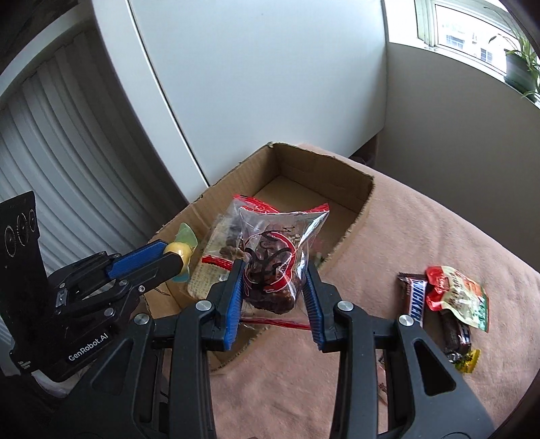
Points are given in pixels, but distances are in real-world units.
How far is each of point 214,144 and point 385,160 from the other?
0.676 m

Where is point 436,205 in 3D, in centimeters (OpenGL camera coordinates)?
(23.6, 1.1, -22.9)

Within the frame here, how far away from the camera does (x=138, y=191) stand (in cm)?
34.5

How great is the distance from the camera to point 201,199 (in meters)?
0.252

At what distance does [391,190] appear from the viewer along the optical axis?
0.266 m

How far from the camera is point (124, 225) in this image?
0.354 metres

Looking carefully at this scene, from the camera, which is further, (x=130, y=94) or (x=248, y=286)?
(x=130, y=94)

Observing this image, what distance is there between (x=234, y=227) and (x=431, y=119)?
2.115 ft

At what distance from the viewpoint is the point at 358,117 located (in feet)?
1.563

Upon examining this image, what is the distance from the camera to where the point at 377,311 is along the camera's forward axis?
175mm

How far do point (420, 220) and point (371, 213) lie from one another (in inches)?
2.83

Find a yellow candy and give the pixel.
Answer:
(467,360)

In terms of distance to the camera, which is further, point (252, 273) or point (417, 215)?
point (417, 215)

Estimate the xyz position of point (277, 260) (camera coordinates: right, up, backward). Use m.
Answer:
(0.003, -0.022, -0.098)

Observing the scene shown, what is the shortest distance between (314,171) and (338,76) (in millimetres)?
264

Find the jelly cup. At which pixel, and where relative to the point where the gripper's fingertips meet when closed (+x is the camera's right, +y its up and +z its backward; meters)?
(178,251), offset (-0.072, 0.008, -0.015)

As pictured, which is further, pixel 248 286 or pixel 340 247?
pixel 340 247

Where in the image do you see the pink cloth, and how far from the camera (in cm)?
[422, 236], 20.9 cm

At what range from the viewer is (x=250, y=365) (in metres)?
0.168

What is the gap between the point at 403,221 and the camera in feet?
0.755
